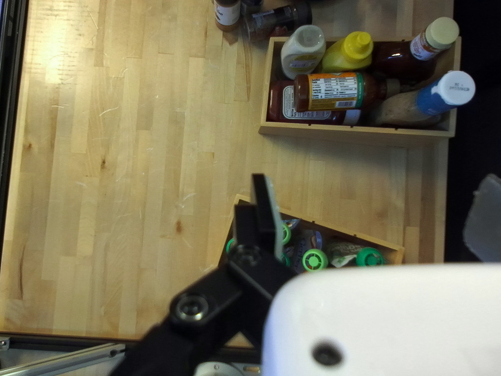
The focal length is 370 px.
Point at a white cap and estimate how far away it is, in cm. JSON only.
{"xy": [455, 86], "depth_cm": 42.7}
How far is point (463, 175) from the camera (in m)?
0.832
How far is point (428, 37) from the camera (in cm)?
43.8
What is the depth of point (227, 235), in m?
0.622
